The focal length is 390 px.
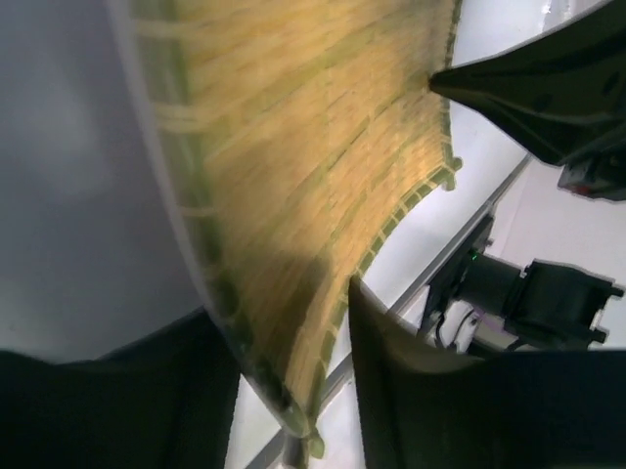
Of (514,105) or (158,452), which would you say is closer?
(158,452)

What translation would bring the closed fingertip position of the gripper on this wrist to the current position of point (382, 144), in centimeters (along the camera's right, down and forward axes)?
(4.0, -6.2, 3.5)

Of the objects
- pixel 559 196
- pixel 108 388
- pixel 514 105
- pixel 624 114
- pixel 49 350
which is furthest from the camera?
pixel 559 196

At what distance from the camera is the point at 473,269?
1.431 ft

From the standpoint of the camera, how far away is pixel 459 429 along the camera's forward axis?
4.5 cm

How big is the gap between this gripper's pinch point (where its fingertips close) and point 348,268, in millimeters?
37

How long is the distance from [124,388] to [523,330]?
1.396 ft

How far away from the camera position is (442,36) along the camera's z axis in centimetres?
20.9

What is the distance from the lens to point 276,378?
129 millimetres

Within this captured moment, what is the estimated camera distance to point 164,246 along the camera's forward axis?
0.367ft

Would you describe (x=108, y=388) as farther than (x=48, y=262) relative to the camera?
No

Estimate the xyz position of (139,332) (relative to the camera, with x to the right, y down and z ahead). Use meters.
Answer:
(-0.053, 0.029, 0.117)

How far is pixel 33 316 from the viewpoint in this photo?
8.8 centimetres

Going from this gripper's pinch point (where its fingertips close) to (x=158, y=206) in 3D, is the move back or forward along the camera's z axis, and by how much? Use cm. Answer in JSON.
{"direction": "back", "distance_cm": 4.5}

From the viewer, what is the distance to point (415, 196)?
245 mm

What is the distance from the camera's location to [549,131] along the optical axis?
0.603ft

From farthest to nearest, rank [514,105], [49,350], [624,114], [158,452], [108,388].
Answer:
[514,105] → [624,114] → [49,350] → [158,452] → [108,388]

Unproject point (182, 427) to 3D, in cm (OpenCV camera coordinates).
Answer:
(-2.5, 3.7, 7.4)

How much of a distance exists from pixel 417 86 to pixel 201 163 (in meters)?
0.15

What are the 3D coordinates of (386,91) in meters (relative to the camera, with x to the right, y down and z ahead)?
(0.034, -0.067, 0.174)

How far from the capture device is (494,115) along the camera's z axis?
203 mm

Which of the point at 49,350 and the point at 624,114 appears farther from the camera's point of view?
the point at 624,114

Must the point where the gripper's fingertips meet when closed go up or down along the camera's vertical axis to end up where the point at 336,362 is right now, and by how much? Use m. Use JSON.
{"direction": "down", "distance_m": 0.071}

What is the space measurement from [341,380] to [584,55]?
0.775ft

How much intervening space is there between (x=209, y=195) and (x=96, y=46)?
4.0 cm

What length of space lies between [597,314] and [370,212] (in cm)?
30.5
